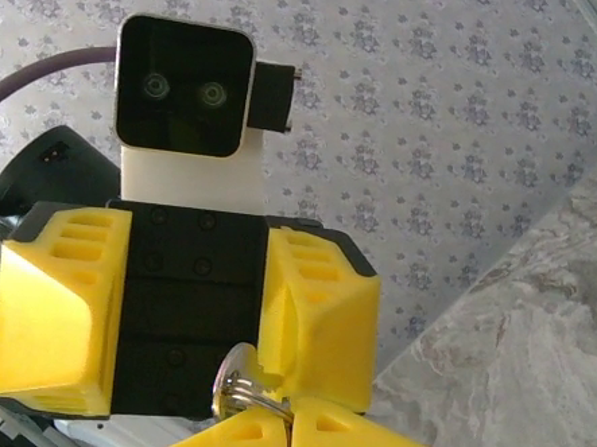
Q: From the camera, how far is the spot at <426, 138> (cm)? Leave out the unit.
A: 79.5
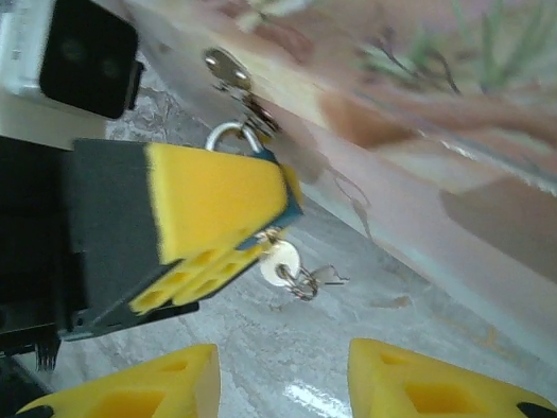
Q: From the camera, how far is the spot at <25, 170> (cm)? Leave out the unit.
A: 13.4
